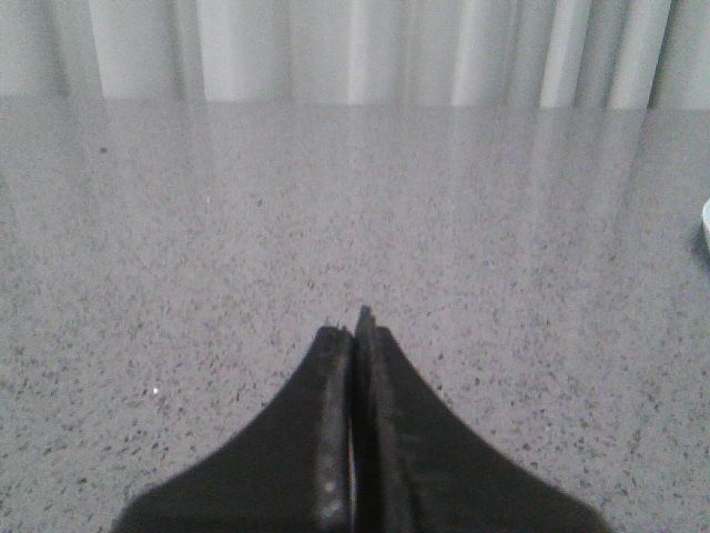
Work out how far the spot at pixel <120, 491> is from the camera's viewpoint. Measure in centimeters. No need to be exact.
18 centimeters from the camera.
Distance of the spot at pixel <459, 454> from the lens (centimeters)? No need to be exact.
Depth: 7 centimeters.
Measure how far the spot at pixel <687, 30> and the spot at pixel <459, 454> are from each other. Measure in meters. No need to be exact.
Best guess: 0.75 meters.
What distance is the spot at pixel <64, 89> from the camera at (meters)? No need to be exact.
The spot at pixel <64, 89> sits about 0.70 meters away.
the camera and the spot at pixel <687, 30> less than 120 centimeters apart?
Yes
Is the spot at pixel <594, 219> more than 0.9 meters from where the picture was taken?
No
